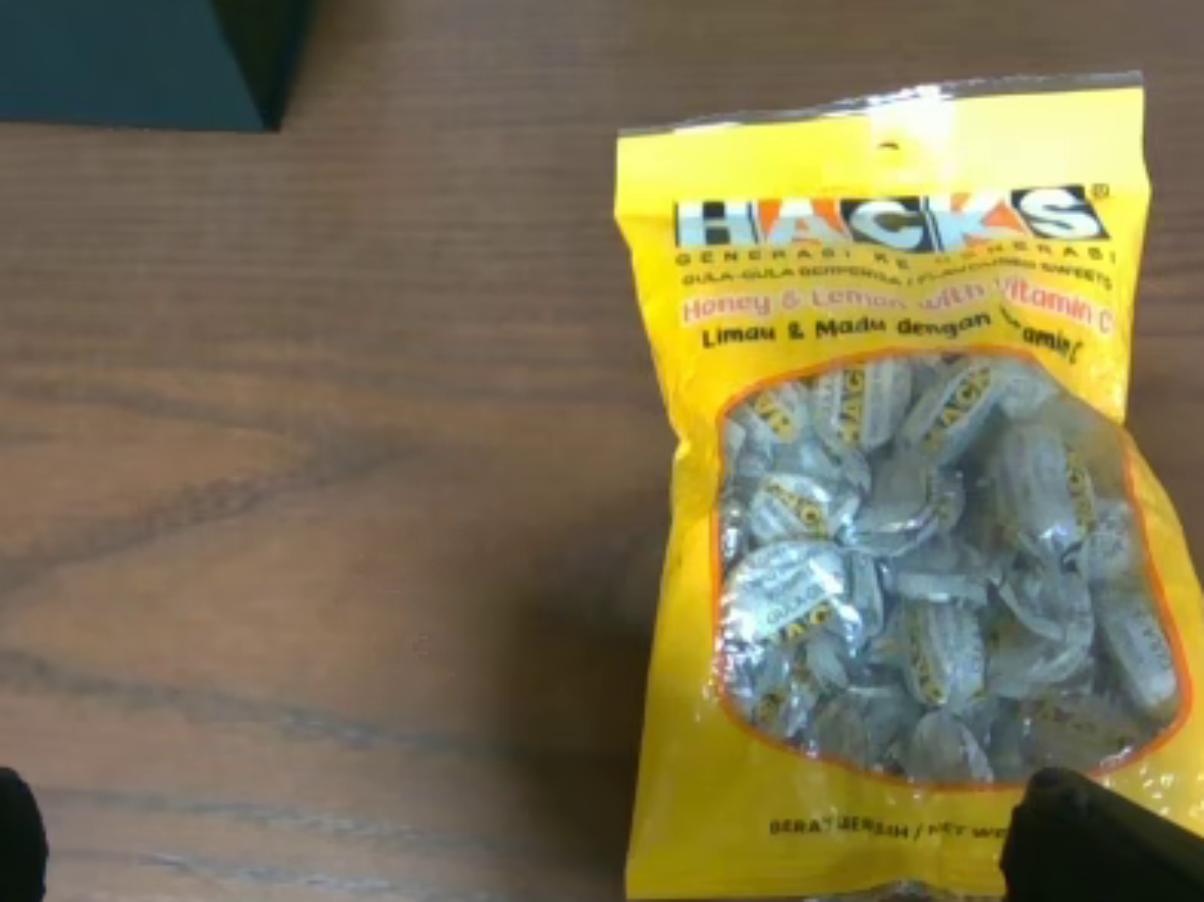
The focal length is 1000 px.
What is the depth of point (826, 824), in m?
0.174
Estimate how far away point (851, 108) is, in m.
0.225
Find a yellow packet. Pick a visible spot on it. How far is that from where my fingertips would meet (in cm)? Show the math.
Where the fingertips would meet: at (517, 849), depth ≈ 9.5 cm
Yellow packet: at (939, 631), depth ≈ 17.6 cm
Ahead = object depth - fingertip depth = 17.6 - 9.5 = 8.1 cm
Right of the fingertips ≈ 7.5 cm
Down from the fingertips ≈ -0.9 cm
Distance = √(ahead² + right² + down²) = √(8.1² + 7.5² + (-0.9)²) = 11.1 cm
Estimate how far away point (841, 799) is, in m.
0.173
